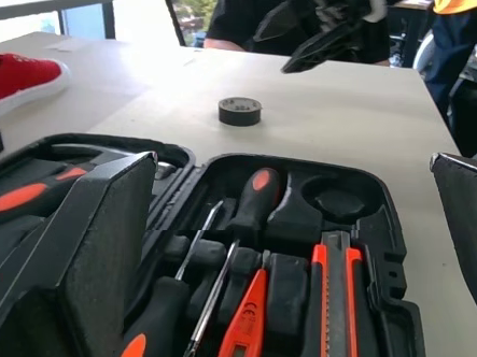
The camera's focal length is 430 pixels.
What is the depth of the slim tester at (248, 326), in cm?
20.2
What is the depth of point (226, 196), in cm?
31.7
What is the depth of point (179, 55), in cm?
78.8
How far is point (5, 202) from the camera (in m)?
0.267
